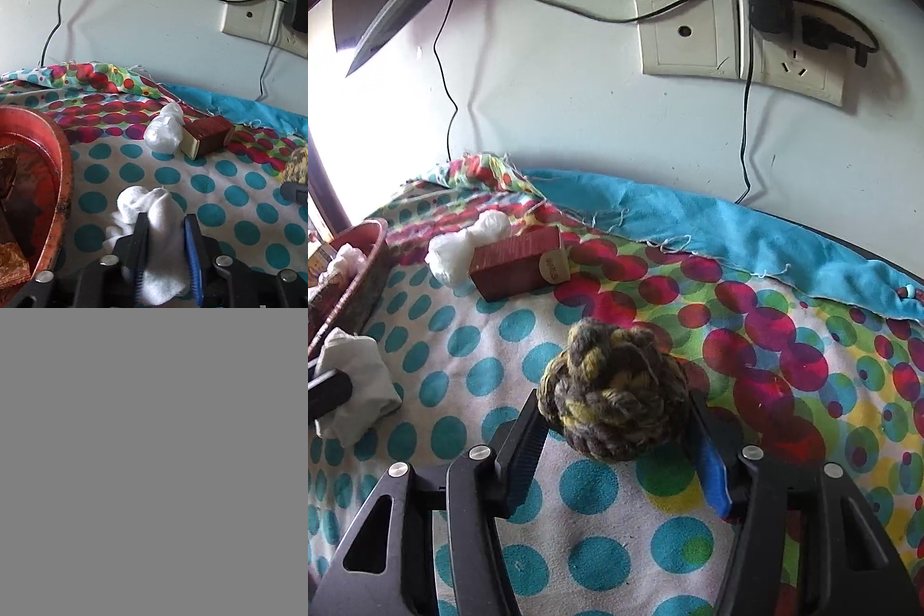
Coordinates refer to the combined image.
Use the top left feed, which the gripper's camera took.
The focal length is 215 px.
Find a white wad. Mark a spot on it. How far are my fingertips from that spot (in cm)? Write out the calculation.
Where the fingertips would meet: at (165, 217), depth ≈ 13.1 cm
White wad: at (165, 131), depth ≈ 19.9 cm
Forward = object depth − fingertip depth = 19.9 − 13.1 = 6.8 cm
Right of the fingertips ≈ 0.1 cm
Down from the fingertips ≈ -6.3 cm
Straight-line distance = √(forward² + right² + down²) = √(6.8² + 0.1² + (-6.3)²) = 9.3 cm
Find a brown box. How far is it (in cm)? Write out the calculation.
Position in the image: (211, 134)
Opposite edges: (199, 119), (213, 151)
Size in pixels = √((213 − 199)² + (151 − 119)²) = 35 px
Actual size ≈ 3.8 cm
Distance = focal length × actual size ÷ size in pixels = 215 × 3.8 ÷ 35 = 23.3 cm
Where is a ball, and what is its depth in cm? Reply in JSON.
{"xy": [306, 166], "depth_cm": 16.6}
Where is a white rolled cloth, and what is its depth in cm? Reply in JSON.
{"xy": [141, 200], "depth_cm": 12.1}
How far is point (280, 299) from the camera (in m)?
0.06
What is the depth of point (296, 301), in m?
0.05
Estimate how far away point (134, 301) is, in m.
0.06
